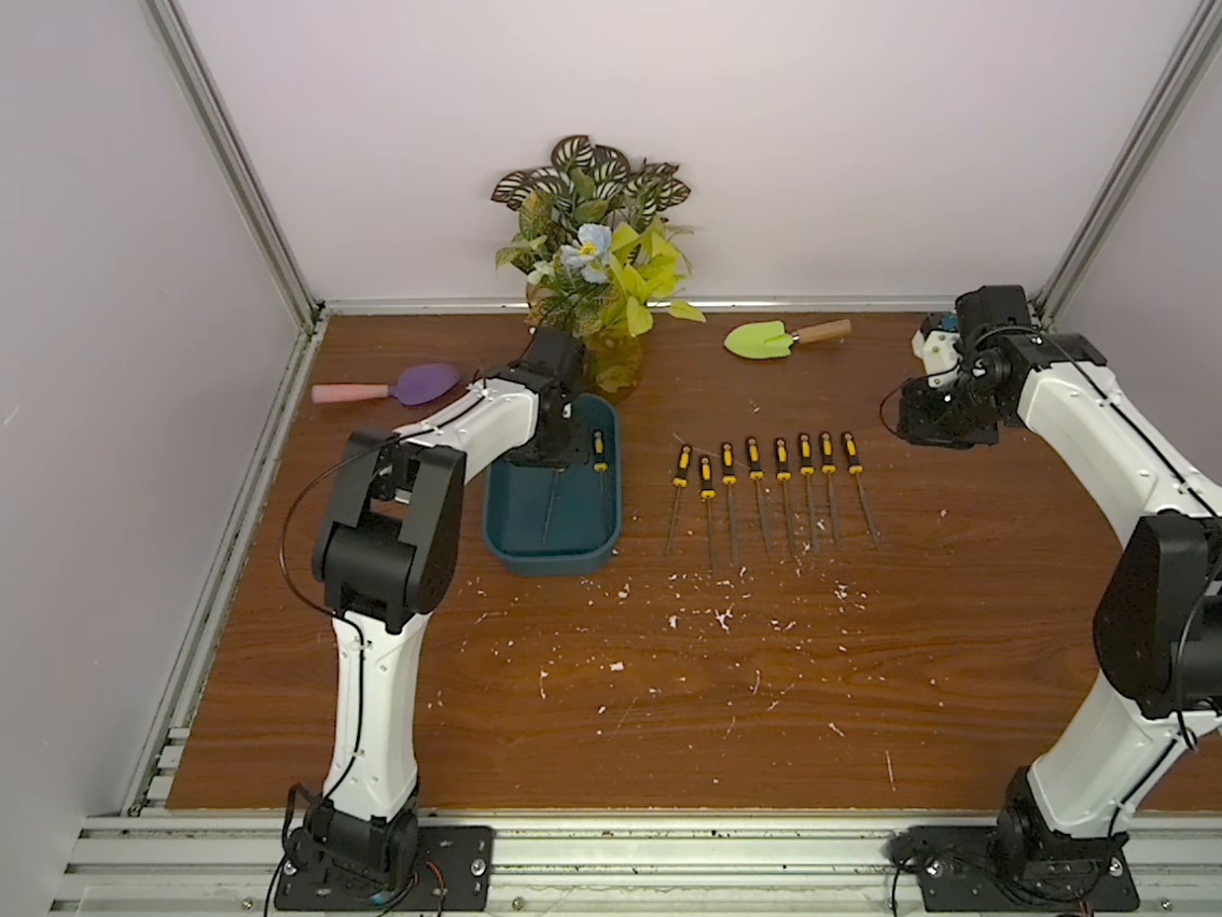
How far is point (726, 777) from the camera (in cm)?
80.6
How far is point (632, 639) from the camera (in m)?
0.90
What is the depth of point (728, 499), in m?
1.01
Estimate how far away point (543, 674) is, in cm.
87.5
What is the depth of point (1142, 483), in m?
0.52
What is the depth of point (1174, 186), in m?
1.00
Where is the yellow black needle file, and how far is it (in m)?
(686, 452), 1.051 m
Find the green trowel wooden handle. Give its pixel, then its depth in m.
(768, 338), 1.190 m
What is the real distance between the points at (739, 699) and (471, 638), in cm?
31.2
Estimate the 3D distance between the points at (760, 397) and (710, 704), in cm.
44.5
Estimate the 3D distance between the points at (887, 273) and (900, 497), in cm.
38.9
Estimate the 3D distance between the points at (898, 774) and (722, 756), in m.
0.18
